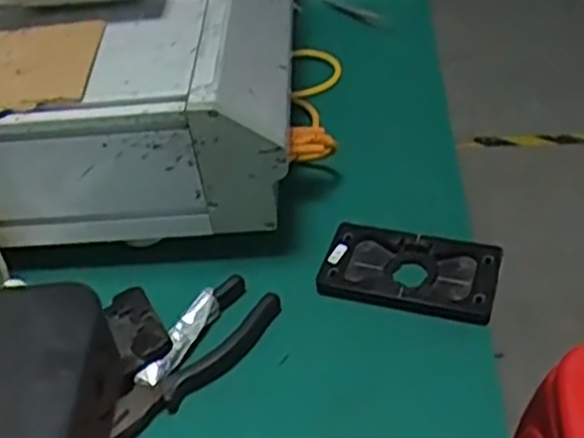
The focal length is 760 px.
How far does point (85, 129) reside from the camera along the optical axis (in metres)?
0.527

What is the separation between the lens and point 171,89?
53.6 centimetres

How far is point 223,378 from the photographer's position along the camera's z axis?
525 mm

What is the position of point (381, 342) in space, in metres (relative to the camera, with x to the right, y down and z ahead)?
(0.064, 0.088, 0.542)

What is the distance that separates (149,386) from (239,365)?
64mm

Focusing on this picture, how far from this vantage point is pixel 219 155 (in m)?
0.538

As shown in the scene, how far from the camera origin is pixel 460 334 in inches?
21.01

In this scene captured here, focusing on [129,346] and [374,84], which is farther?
[374,84]

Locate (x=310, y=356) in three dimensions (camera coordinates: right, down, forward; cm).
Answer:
(1.3, 9.8, 54.2)

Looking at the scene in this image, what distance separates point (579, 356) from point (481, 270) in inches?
12.44

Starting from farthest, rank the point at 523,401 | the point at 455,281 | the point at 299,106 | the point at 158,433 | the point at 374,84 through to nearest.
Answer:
the point at 523,401 → the point at 374,84 → the point at 299,106 → the point at 455,281 → the point at 158,433

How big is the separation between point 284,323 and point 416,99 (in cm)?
42.8

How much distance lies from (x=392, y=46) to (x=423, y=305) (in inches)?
17.08

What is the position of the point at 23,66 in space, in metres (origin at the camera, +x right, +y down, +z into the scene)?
(-0.200, -0.113, 0.567)

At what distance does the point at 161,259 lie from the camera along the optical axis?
0.625 meters

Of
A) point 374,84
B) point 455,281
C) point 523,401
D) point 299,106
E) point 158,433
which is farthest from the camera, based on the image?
point 523,401

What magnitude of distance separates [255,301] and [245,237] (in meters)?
0.064

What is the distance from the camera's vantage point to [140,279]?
23.02 inches

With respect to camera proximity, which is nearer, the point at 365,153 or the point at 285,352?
the point at 285,352

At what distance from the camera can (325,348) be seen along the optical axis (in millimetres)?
546

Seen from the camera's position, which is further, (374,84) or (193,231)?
(374,84)

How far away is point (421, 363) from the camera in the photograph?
534mm

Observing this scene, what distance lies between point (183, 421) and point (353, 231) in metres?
0.201
